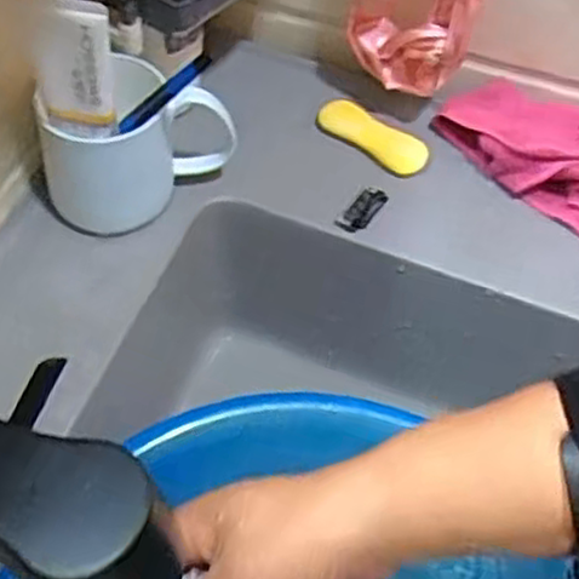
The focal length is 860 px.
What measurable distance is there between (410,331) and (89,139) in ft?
0.87

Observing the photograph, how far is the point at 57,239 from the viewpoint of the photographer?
22.03 inches

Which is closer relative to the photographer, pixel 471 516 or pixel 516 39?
pixel 471 516

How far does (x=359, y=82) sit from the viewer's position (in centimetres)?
66.4

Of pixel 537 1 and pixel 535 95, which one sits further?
pixel 535 95

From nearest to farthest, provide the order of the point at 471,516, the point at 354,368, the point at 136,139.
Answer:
1. the point at 471,516
2. the point at 136,139
3. the point at 354,368

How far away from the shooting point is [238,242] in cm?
61.3

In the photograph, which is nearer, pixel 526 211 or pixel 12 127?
pixel 12 127

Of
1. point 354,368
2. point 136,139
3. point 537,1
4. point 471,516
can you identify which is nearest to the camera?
point 471,516

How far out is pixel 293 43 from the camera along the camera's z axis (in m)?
0.69

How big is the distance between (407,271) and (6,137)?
0.28m

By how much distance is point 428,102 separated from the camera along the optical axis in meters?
0.65

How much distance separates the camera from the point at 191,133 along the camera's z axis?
1.999 feet

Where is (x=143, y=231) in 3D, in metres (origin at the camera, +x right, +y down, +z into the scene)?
(-0.097, -0.038, 0.567)

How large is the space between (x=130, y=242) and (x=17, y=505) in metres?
0.34

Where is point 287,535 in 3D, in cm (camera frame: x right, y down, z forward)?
(-0.1, 9.8, 35.6)

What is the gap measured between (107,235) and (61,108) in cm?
10.9

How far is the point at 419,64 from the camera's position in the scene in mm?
613

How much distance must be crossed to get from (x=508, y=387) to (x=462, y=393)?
33mm

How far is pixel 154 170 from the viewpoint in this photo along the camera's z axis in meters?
0.53

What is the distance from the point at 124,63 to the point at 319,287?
210 mm

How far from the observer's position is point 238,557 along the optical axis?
1.170 feet

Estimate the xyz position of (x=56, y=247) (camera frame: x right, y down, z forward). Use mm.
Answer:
(-153, -27, 557)
